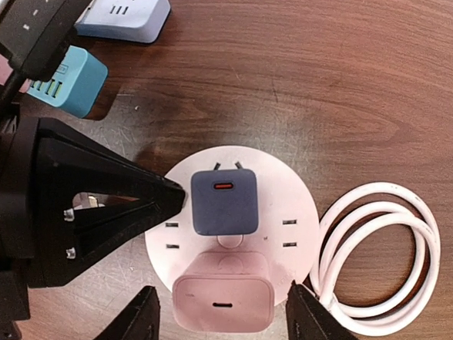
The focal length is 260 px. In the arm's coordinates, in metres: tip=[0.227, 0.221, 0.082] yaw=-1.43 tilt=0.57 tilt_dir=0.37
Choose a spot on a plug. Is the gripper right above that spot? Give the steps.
Plug: pixel (130, 11)
Going straight down, the gripper lands at: (224, 297)
Gap right in the picture ≈ -0.073 m
Gap up in the picture ≈ 0.177 m
Picture right, in the arm's axes = (cos(yaw), sin(yaw)) = (cos(-1.43), sin(-1.43)) = (0.140, -0.990)
Picture up, in the arm's axes = (-sin(yaw), cos(yaw)) = (0.990, 0.140)
Move = gap right × picture right + gap up × picture up = -0.073 × (0.140, -0.990) + 0.177 × (0.990, 0.140) = (0.165, 0.097) m
New position = tip + move = (0.227, 0.221) + (0.165, 0.097) = (0.392, 0.318) m
Length of the move = √(0.165² + 0.097²) = 0.191 m
Lined up (within 0.02 m)? 0.191 ≥ 0.02, so no
